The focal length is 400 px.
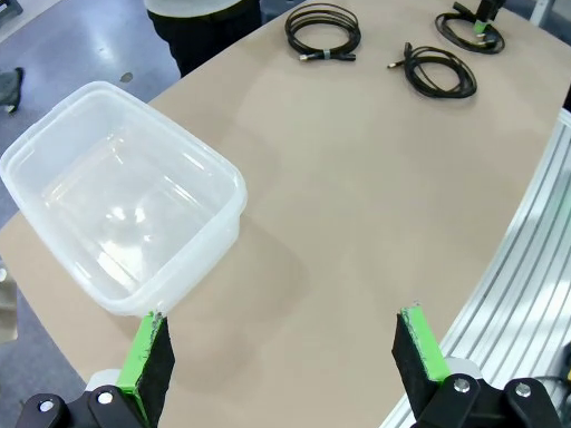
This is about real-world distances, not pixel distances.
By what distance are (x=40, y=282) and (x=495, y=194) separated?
2.243ft

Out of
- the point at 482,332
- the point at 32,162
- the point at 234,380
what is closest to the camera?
the point at 234,380

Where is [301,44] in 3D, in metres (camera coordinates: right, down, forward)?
(0.031, -0.322, 0.720)

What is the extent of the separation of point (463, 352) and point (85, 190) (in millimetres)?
648

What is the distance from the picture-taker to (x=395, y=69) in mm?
706

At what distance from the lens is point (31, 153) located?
500 mm

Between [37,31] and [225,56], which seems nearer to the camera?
[225,56]

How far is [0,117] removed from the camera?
1.982 metres

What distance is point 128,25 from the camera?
92.56 inches

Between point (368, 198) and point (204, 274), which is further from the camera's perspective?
point (368, 198)

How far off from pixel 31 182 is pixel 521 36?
1058 millimetres

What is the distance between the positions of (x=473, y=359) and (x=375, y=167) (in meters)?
0.347

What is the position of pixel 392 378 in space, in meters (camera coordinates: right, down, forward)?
(0.124, 0.191, 0.433)

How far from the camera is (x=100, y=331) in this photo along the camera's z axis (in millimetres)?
463

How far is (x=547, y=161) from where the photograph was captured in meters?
0.783

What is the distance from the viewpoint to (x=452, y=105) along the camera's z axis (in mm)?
657

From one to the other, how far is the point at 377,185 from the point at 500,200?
0.641 ft

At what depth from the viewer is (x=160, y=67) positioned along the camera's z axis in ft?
6.886

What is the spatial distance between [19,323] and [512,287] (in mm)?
1697

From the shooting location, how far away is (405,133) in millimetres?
623

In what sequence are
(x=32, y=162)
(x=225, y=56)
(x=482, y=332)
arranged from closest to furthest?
(x=32, y=162) → (x=482, y=332) → (x=225, y=56)

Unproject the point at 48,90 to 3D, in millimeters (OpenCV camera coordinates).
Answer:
(-1425, -743, 2064)

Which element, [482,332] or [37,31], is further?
[37,31]
